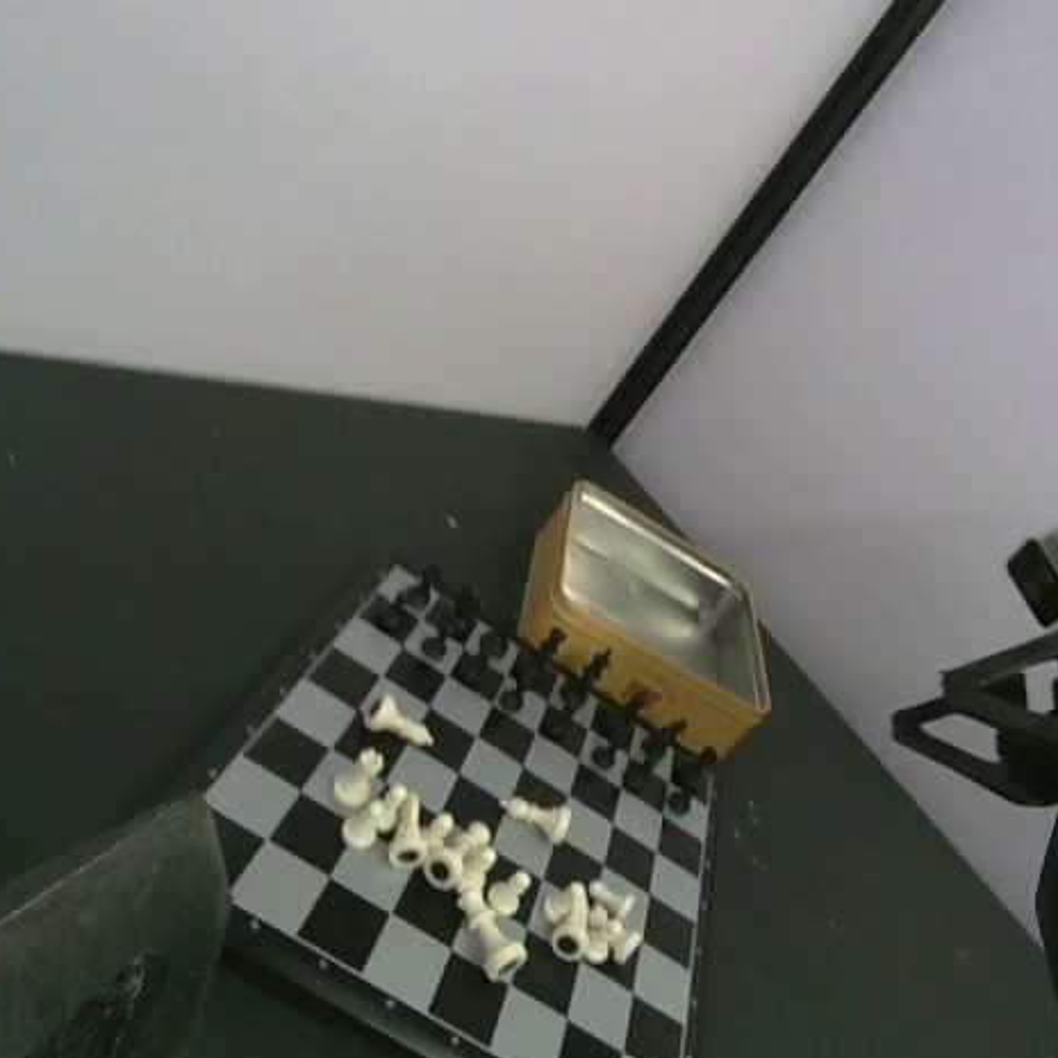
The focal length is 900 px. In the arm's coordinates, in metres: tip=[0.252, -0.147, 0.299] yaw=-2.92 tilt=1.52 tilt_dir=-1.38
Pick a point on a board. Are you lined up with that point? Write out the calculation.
Board: at (331, 970)
Spot straight below the gripper: below the picture
Error right in the picture ≈ 0.031 m
Error up in the picture ≈ 0.160 m
Picture right, in the arm's axes = (cos(yaw), sin(yaw)) = (cos(-2.92), sin(-2.92)) = (-0.976, -0.220)
Picture up, in the arm's axes = (-sin(yaw), cos(yaw)) = (0.220, -0.976)
Move = error right × picture right + error up × picture up = 0.031 × (-0.976, -0.220) + 0.160 × (0.220, -0.976) = (0.005, -0.163) m
New position = tip + move = (0.252, -0.147) + (0.005, -0.163) = (0.257, -0.310) m
Length of the move = √(0.005² + (-0.163)²) = 0.163 m
Lined up (within 0.02 m)? 0.163 ≥ 0.02, so no
